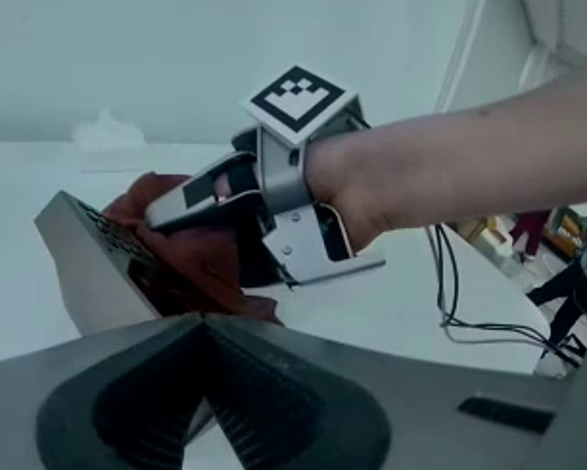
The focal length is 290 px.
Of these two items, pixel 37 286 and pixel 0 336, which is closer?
pixel 0 336

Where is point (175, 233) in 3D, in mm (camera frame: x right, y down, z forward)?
(-91, 0, 215)

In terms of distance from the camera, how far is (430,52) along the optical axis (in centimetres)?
105.5

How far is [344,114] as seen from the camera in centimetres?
19.4

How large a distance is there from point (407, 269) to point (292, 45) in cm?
54.8

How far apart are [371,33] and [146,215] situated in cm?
88.1

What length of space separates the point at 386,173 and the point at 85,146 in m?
0.35

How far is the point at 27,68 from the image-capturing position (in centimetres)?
29.2

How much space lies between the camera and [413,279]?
450 mm

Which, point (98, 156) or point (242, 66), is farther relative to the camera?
point (242, 66)

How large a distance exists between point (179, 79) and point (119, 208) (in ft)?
1.34

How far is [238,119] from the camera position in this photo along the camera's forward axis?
25.59 inches

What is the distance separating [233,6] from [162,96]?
0.24 m

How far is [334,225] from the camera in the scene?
0.641ft

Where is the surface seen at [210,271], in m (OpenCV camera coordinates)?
(-0.062, 0.029, 0.217)

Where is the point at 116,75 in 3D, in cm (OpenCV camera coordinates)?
(-31.3, -29.2, 40.5)

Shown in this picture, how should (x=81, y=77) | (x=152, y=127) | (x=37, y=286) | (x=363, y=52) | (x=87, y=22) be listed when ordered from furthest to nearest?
(x=363, y=52), (x=152, y=127), (x=81, y=77), (x=87, y=22), (x=37, y=286)

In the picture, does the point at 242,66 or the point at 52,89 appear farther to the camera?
the point at 242,66

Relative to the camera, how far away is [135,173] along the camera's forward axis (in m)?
0.36

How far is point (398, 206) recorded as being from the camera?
18.6 cm

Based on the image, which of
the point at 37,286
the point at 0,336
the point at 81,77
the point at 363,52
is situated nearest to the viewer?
the point at 0,336

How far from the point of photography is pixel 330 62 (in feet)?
2.39

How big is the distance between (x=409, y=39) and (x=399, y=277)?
0.91 metres
